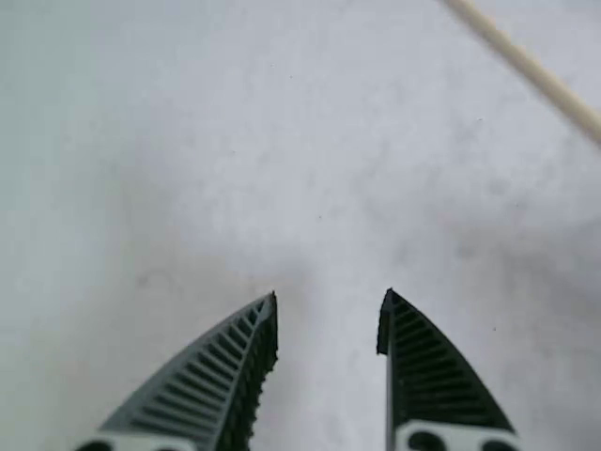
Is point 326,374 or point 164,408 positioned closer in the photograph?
point 164,408

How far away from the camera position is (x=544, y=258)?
6.43 inches

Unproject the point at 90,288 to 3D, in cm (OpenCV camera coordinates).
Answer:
(-9.6, 2.9, 19.4)

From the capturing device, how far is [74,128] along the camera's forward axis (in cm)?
22.1

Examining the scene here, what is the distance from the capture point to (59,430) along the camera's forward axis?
17.8 cm

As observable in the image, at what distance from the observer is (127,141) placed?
214 mm

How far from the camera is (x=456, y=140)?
183mm

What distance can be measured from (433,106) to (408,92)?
0.044 ft

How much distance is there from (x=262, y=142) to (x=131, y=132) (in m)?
0.069

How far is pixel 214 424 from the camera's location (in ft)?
0.268

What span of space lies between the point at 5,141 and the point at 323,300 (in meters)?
0.192

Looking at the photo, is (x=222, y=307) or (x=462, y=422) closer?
(x=462, y=422)

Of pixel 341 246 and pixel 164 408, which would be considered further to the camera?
pixel 341 246

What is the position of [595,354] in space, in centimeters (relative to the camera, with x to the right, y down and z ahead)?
(10.5, 4.6, 15.1)

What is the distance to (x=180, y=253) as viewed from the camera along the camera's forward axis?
0.627ft

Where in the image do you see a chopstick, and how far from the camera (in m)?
(526, 66), 0.187 m

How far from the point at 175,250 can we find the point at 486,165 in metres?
0.140

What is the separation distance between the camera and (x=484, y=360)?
0.157 metres
